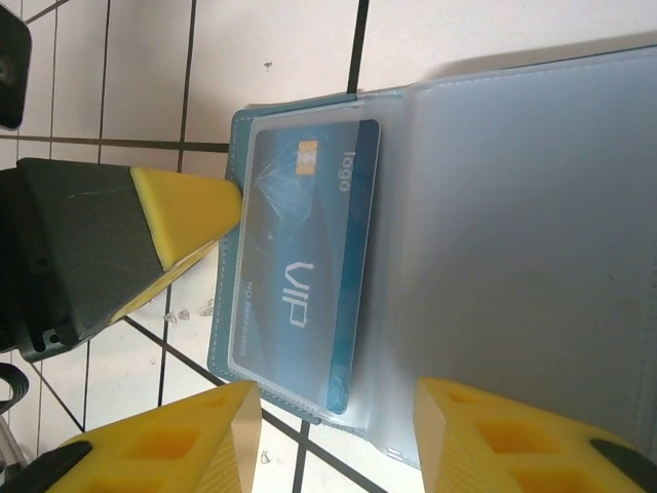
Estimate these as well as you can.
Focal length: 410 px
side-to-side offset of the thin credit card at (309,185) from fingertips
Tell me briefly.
Maybe 0.008m to the left.
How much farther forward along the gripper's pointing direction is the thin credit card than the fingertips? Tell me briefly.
Looks like 0.056m.
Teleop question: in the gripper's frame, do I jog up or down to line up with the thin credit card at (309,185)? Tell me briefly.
Shift up.
